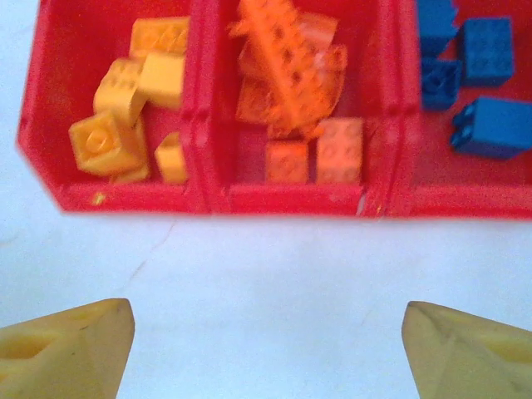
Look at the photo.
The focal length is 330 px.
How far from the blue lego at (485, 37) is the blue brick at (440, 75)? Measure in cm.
Roughly 4.2 cm.
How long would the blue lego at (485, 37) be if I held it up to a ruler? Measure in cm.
Around 5.0 cm, longest side.
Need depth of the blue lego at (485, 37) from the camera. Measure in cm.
Depth: 24.1 cm.
